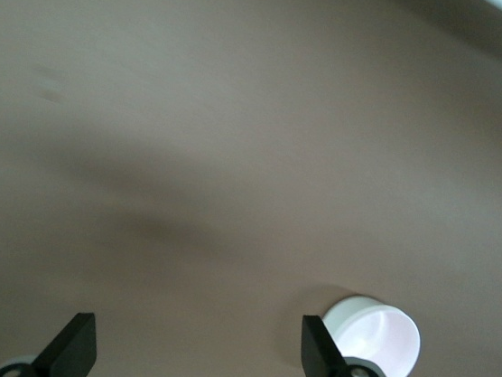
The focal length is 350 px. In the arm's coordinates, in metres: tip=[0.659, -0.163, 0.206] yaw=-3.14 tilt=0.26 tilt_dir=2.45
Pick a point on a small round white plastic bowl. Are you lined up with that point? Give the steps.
Small round white plastic bowl: pixel (370, 330)
Where the gripper would land: (169, 196)
Error right in the picture ≈ 0.233 m
Error up in the picture ≈ -0.178 m
Picture right, in the arm's axes = (cos(yaw), sin(yaw)) = (cos(-3.14), sin(-3.14)) = (-1.000, -0.002)
Picture up, in the arm's axes = (-sin(yaw), cos(yaw)) = (0.002, -1.000)
Move = error right × picture right + error up × picture up = 0.233 × (-1.000, -0.002) + (-0.178) × (0.002, -1.000) = (-0.233, 0.178) m
Target = tip + move = (0.659, -0.163) + (-0.233, 0.178) = (0.426, 0.015) m
Length of the move = √((-0.233)² + 0.178²) = 0.293 m
Lined up (within 0.02 m)? 0.293 ≥ 0.02, so no
